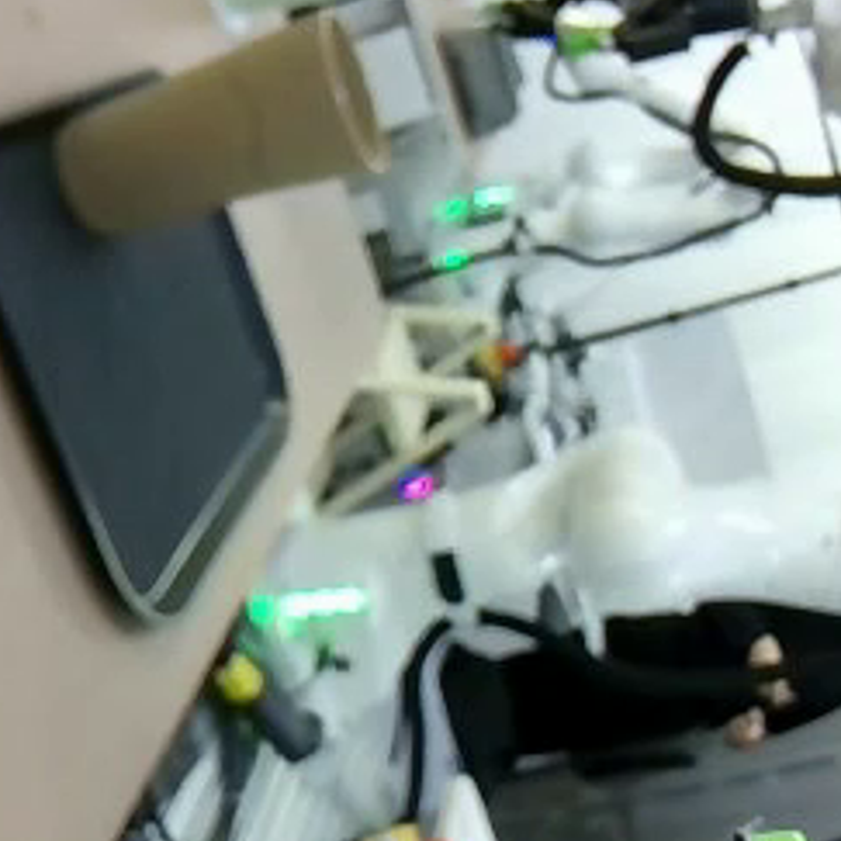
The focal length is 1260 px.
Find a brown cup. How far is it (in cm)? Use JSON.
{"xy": [275, 112], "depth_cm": 59.3}
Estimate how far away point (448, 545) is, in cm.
113.9
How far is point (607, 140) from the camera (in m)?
2.82
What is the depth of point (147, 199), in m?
0.64
